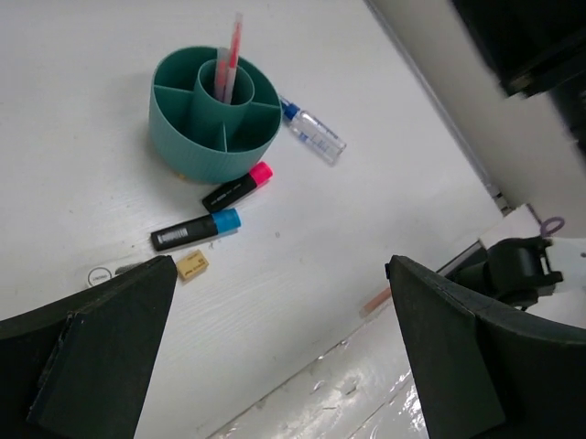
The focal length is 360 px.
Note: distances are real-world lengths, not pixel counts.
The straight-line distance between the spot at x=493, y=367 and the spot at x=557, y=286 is 47.2 centimeters.
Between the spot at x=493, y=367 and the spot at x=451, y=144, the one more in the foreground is the spot at x=493, y=367.
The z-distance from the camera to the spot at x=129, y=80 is 46.9 centimeters.
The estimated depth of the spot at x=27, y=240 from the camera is 35.5 centimeters.
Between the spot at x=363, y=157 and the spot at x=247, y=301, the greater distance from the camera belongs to the spot at x=363, y=157.
